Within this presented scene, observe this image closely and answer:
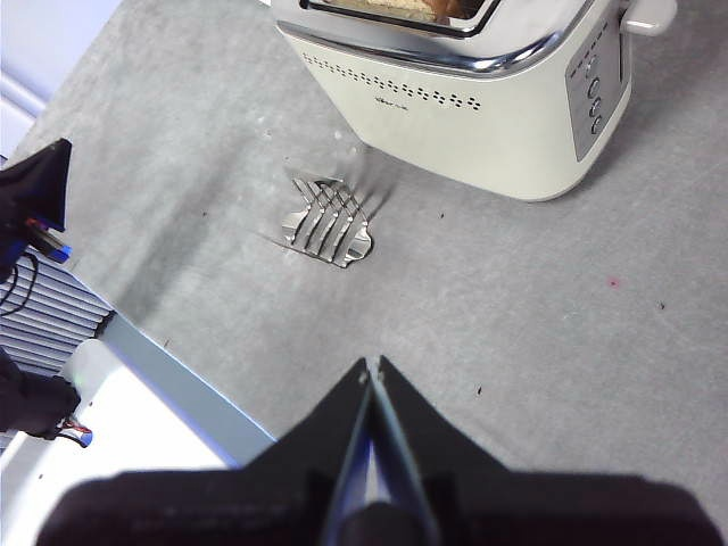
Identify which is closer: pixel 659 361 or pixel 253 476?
pixel 253 476

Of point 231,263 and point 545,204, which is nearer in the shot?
point 545,204

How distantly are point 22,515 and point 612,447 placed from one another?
0.610m

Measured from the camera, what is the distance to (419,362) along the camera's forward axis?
1.452 feet

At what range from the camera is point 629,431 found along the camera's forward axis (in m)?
0.361

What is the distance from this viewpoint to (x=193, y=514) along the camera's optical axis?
5.2 cm

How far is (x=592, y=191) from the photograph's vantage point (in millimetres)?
435

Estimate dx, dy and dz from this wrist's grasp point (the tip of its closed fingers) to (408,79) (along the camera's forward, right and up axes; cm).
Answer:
(22.5, 2.3, 16.0)

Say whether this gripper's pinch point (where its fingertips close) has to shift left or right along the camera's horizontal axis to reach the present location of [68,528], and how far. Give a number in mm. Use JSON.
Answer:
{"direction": "left", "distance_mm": 32}

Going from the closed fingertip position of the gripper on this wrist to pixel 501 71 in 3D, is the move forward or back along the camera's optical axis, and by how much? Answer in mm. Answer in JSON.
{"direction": "forward", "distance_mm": 177}

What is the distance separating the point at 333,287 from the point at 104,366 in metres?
0.302

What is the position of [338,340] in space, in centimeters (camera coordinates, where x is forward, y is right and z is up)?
(48.3, -3.3, -6.6)

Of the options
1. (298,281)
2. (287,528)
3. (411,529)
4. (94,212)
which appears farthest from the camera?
(94,212)

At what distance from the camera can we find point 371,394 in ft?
0.356

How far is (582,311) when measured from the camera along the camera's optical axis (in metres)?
0.403

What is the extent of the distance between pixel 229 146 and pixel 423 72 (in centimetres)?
38.5

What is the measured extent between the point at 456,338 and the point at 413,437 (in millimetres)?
355

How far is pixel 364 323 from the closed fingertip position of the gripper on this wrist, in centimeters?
35.6

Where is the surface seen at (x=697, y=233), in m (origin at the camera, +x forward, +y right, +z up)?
(0.390, 0.246, 0.028)

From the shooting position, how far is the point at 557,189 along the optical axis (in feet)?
1.370

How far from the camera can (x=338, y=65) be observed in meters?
0.391

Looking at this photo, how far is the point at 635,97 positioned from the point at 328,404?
45.9cm

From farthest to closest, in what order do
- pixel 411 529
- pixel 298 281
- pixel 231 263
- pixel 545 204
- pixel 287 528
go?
1. pixel 231 263
2. pixel 298 281
3. pixel 545 204
4. pixel 411 529
5. pixel 287 528

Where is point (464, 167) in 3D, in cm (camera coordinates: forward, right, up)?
(43.4, 7.7, 8.8)

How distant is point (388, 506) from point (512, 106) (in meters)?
0.295

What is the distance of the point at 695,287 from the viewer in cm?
37.7

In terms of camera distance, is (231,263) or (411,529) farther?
(231,263)
